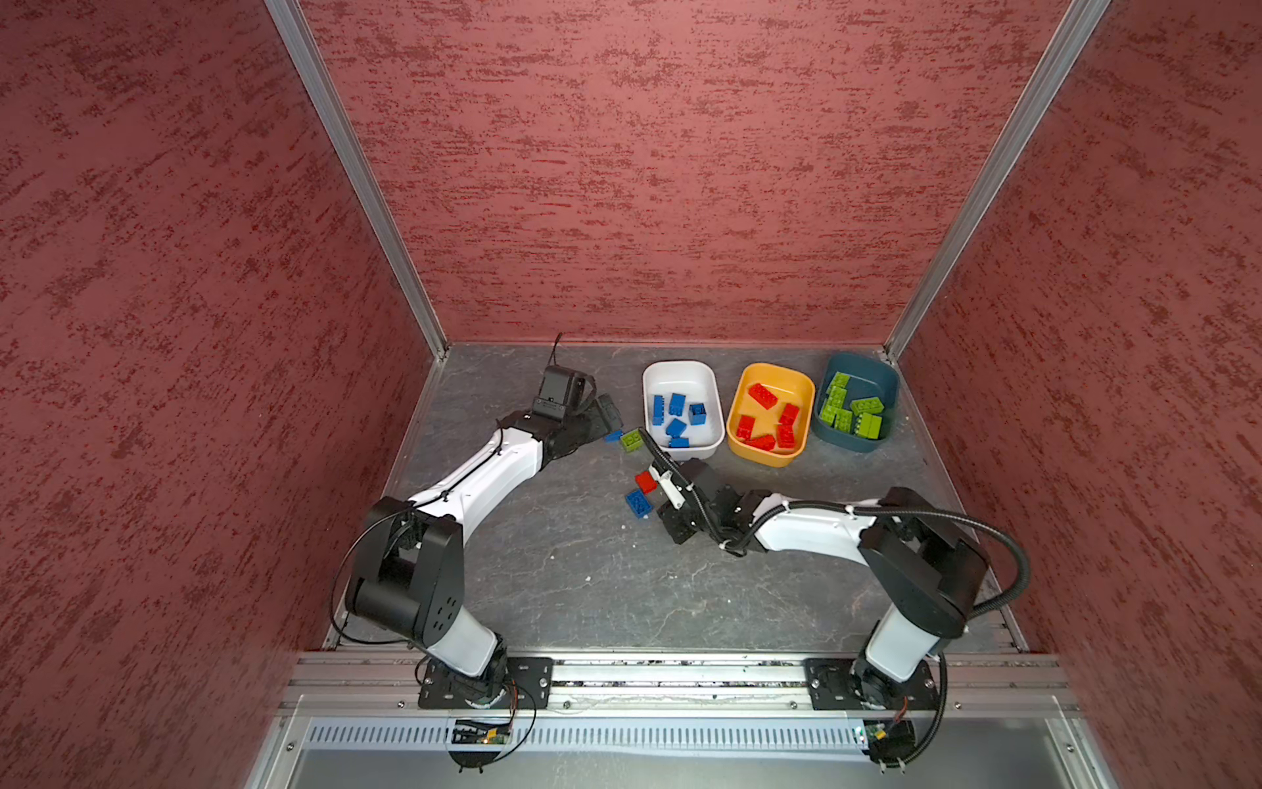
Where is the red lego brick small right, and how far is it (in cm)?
(759, 392), 112.2 cm
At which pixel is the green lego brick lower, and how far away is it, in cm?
(836, 400), 108.2 cm
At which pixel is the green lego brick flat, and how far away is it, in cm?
(868, 405), 109.6 cm
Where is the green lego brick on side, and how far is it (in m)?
(869, 426), 1.044 m
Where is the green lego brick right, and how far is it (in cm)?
(839, 390), 110.7 cm
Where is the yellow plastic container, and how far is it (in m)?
(770, 413), 1.097 m
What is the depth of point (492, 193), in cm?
94.9
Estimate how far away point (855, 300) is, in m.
1.160
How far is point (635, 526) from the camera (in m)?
0.926
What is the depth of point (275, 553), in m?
0.722
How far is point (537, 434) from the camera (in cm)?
62.3
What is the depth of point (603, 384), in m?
1.161
